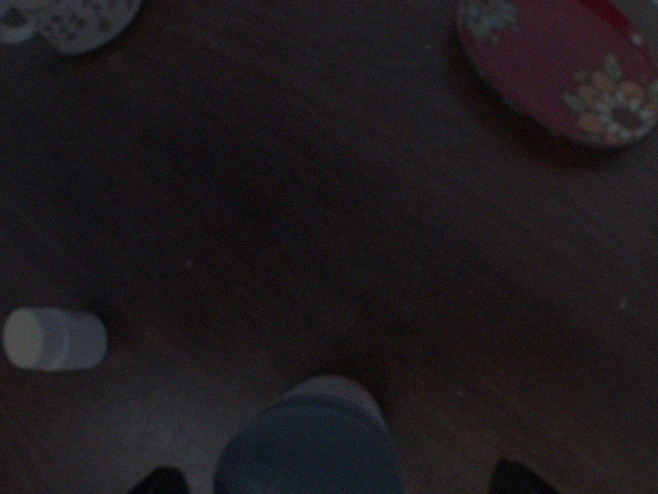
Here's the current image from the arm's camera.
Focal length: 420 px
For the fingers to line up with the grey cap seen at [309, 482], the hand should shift 0.8 cm left.
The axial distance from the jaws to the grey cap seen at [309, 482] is 0.5 cm.
